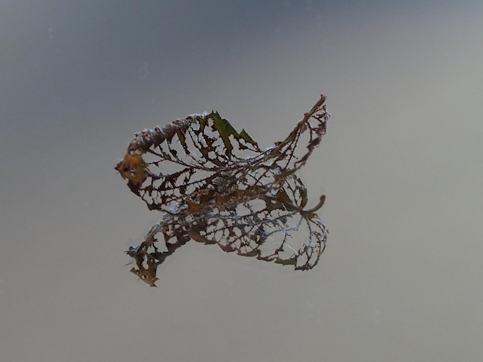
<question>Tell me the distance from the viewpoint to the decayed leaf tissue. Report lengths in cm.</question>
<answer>21.8 cm</answer>
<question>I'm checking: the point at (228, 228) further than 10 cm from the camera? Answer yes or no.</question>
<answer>Yes</answer>
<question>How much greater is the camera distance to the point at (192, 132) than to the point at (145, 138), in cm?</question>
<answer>2.8 cm</answer>
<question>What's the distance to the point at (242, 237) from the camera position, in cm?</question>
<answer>19.8 cm</answer>
